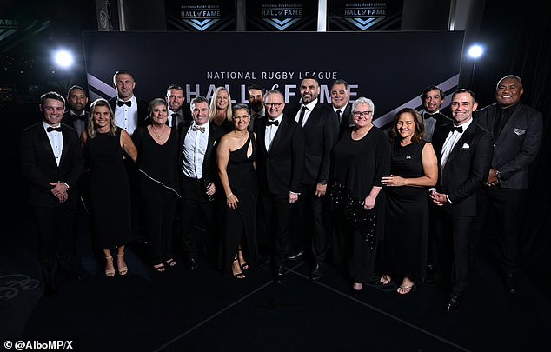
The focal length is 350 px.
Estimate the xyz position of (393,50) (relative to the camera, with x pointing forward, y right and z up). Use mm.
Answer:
(4387, 1464, 1556)

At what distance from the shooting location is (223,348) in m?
2.38

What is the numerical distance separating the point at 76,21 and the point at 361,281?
17.5 ft

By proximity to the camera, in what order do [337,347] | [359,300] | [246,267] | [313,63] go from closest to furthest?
[337,347] → [359,300] → [246,267] → [313,63]

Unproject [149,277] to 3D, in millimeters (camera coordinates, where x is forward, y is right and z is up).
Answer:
(3311, -1186, -954)

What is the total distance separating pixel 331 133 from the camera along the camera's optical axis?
10.1ft

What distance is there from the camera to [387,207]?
2906 millimetres

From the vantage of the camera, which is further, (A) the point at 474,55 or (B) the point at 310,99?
(A) the point at 474,55

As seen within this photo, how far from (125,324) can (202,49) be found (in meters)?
3.38

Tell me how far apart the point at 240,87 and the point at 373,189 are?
2.60 m

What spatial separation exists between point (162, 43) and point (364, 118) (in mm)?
3158

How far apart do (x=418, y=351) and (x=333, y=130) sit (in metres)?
1.78

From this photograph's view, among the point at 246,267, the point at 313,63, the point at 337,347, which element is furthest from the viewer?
the point at 313,63

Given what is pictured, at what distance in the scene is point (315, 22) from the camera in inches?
265

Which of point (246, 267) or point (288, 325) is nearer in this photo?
point (288, 325)

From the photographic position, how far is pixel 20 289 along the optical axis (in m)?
3.07

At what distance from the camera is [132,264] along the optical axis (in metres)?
3.56

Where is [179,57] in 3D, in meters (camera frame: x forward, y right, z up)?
(4.62, -1.26, 1.55)

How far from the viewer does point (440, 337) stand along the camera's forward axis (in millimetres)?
2479

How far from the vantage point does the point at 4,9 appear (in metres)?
4.69

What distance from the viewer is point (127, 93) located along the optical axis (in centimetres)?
387

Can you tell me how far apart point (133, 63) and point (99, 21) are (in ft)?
6.10

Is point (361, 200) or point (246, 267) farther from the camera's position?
point (246, 267)
